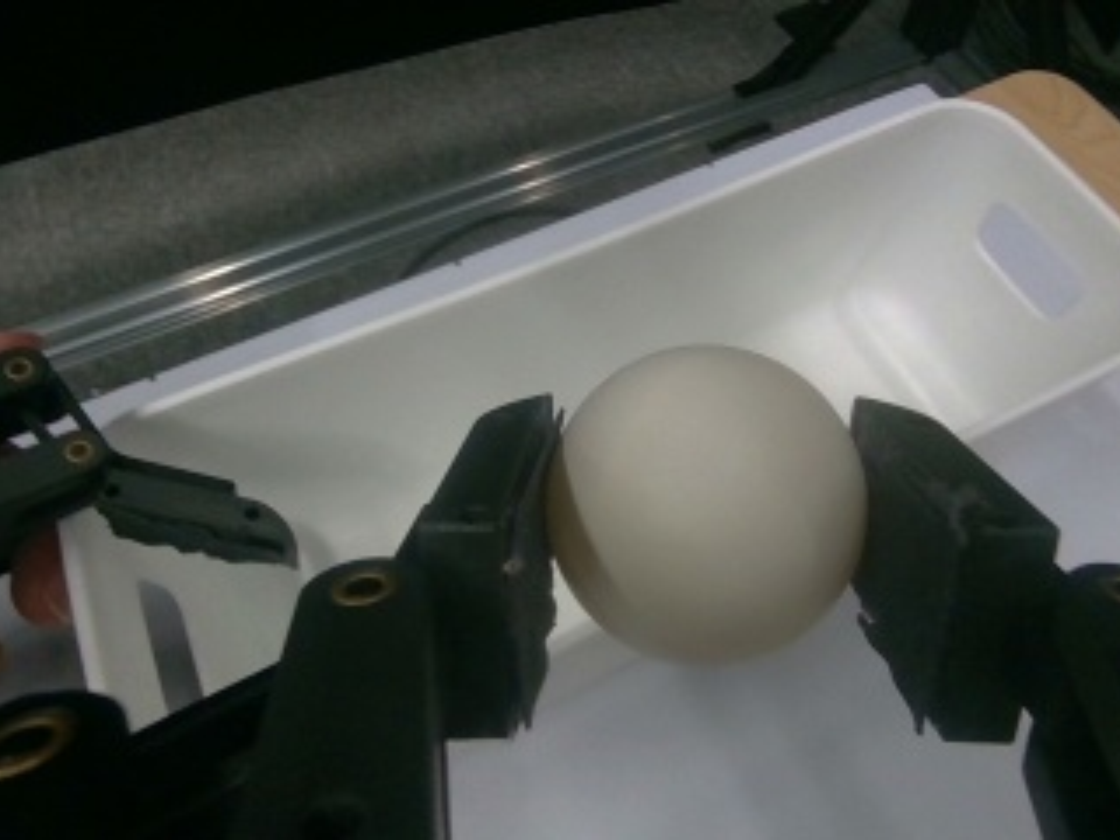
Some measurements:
Prompt: Estimate depth: the cream-white ball. Measure in metres. Digits only.
Response: 0.084

Prompt: How far does the white plastic bin at x=936, y=211 sit from the cream-white ball at x=708, y=498? Measure in metres. Digits only.
Response: 0.221

Prompt: Can you estimate how wide the cream-white ball actually is? Measure in metres. Digits only.
Response: 0.038

Prompt: what is distance of the white plastic bin to the camera
Measure in metres. Digits only.
Response: 0.264

